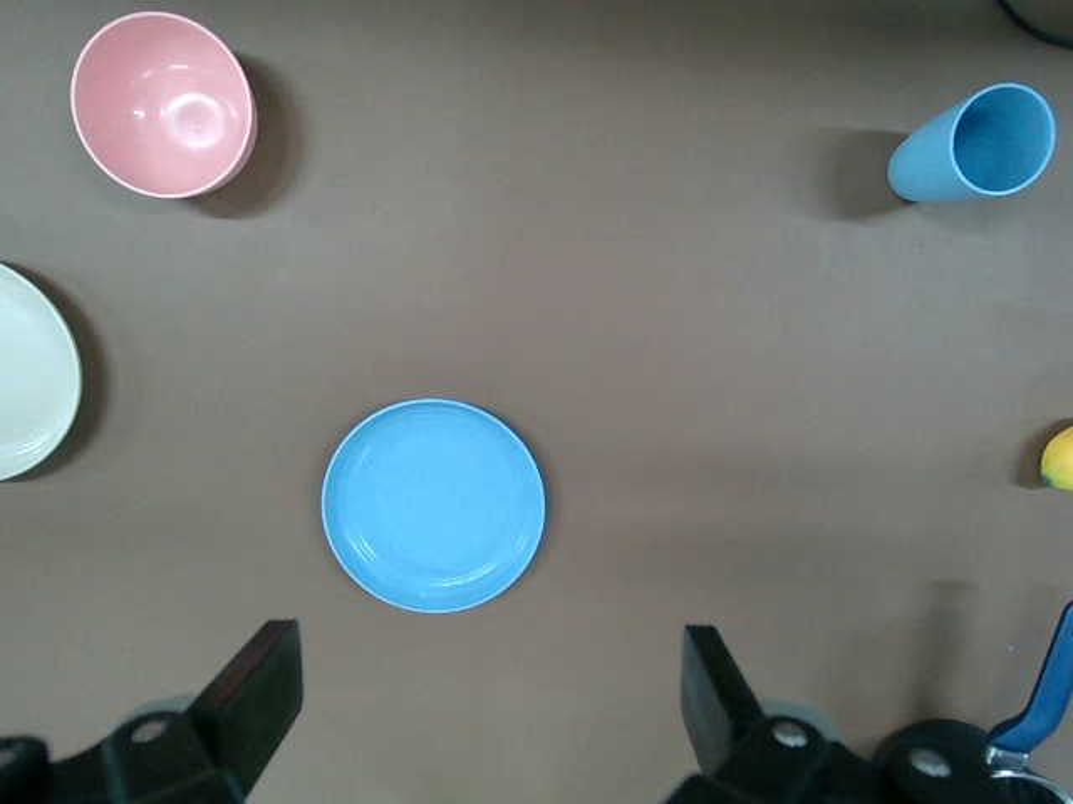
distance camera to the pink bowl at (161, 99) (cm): 52.4
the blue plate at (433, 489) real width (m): 0.199
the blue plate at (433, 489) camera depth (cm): 59.7
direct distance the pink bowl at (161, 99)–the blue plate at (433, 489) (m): 0.396
